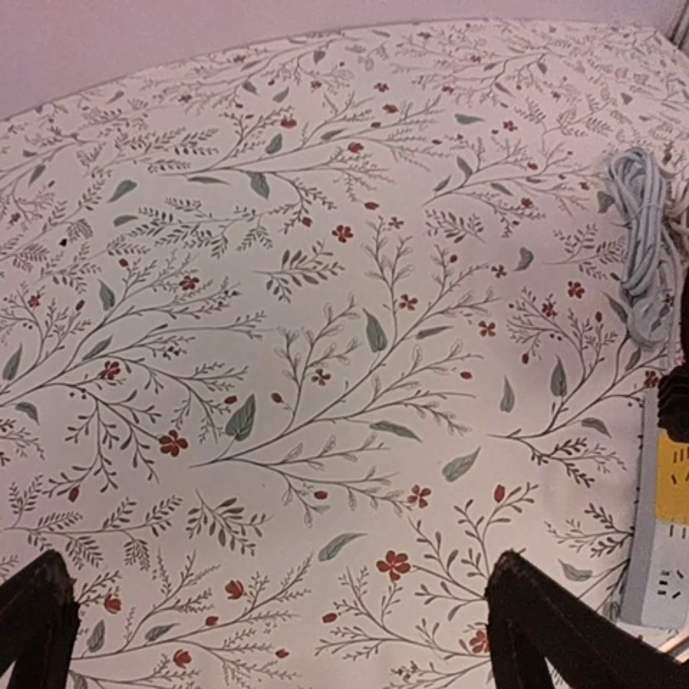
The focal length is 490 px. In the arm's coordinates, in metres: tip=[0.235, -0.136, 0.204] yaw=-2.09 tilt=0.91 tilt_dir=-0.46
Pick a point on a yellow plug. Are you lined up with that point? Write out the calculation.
Yellow plug: at (686, 484)
Spot straight below the gripper: (301, 575)
Offset right in the image ≈ 0.228 m
Offset up in the image ≈ 0.024 m
Image right, in the arm's axes = (cos(yaw), sin(yaw)) = (cos(-2.09), sin(-2.09)) = (-0.496, -0.868)
Image up, in the arm's axes = (-sin(yaw), cos(yaw)) = (0.868, -0.496)
Move = offset right × image right + offset up × image up = 0.228 × (-0.496, -0.868) + 0.024 × (0.868, -0.496) = (-0.092, -0.210) m
New position = tip + move = (0.235, -0.136) + (-0.092, -0.210) = (0.143, -0.346) m
Length of the move = √((-0.092)² + (-0.210)²) = 0.229 m
Lined up (within 0.02 m)? 0.229 ≥ 0.02, so no
